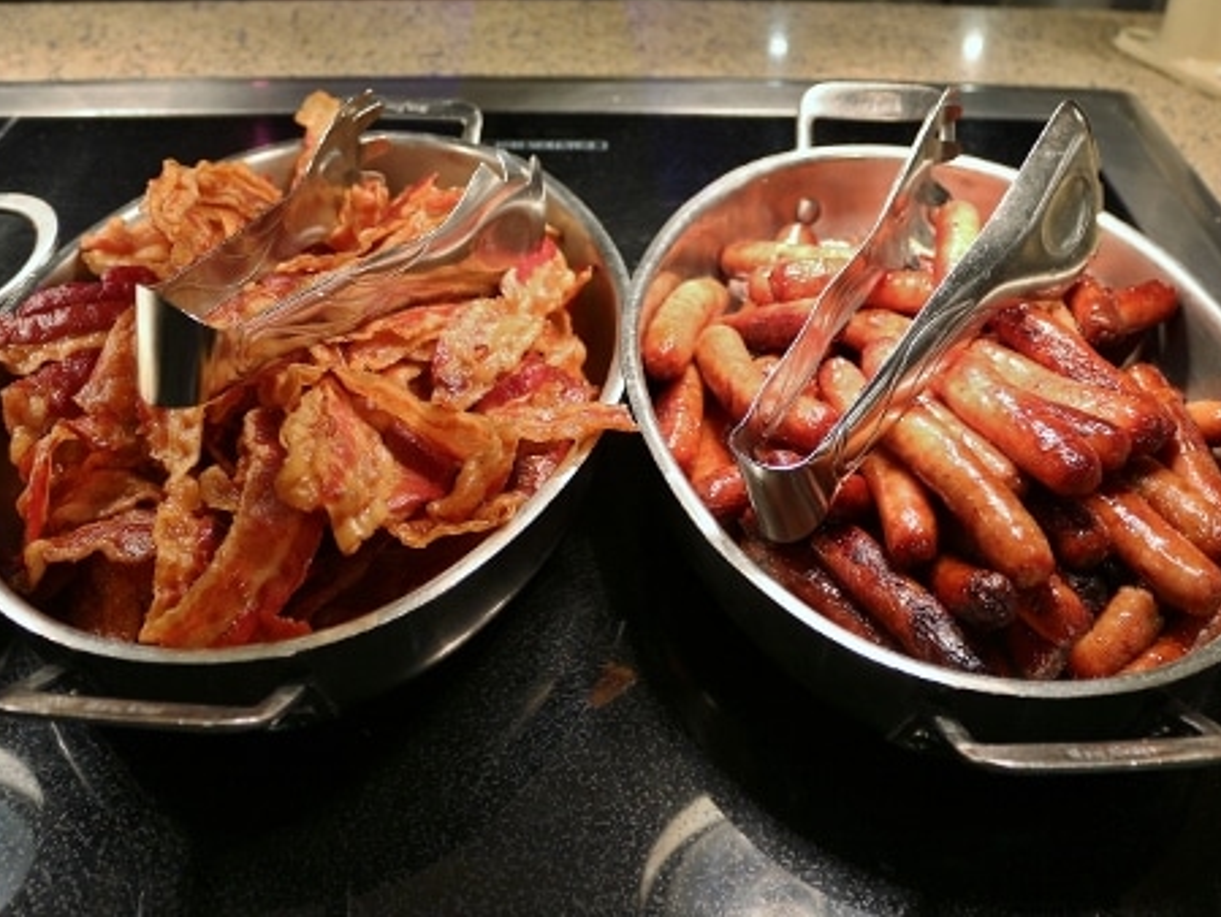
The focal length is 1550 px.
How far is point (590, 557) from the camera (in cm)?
76.6
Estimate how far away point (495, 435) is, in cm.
67.8
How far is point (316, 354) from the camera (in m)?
0.696
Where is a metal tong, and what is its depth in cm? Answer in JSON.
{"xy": [956, 305], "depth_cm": 67.0}
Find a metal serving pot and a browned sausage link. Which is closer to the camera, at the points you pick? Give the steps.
Metal serving pot: pixel (932, 687), depth ~ 58.9 cm
Browned sausage link: pixel (956, 484), depth ~ 65.3 cm
Comparison: 58.9 < 65.3
Closer: metal serving pot
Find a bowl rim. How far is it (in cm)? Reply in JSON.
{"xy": [910, 666], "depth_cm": 59.1}
